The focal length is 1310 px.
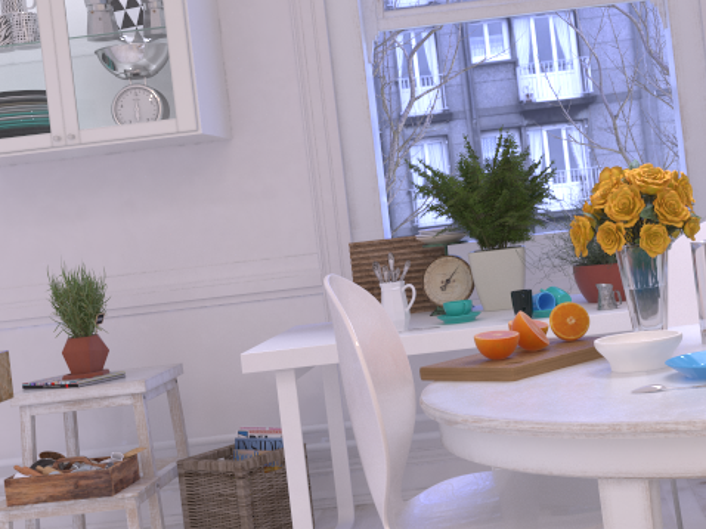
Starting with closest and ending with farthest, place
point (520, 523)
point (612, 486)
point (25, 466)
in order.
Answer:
point (612, 486)
point (520, 523)
point (25, 466)

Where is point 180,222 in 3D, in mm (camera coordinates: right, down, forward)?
(-566, -142, 4442)

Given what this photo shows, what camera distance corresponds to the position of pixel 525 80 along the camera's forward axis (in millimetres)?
7547

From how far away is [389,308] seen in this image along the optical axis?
347 centimetres

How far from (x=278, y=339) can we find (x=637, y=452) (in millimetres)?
2100

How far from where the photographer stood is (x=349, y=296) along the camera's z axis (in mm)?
2194

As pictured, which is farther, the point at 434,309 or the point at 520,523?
the point at 434,309

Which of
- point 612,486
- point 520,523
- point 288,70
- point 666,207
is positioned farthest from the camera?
point 288,70

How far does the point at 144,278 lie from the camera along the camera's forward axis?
446 centimetres

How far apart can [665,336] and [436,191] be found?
5.23 ft

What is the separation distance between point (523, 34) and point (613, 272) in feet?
14.0

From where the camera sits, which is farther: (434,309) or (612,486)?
(434,309)

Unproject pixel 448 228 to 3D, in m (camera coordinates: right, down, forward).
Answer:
(0.27, -0.10, 3.73)

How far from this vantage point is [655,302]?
2357 mm

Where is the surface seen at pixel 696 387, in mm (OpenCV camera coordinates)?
(494, 179, 1858)

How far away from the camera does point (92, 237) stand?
4.49 metres

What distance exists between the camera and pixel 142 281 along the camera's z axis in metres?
4.46

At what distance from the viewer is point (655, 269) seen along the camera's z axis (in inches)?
92.5

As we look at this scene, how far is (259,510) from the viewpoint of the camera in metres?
3.91

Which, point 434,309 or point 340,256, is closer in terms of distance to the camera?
point 434,309

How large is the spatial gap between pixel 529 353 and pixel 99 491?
176cm

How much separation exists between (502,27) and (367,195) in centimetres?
347

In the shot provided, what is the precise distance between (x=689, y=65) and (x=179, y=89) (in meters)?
1.64
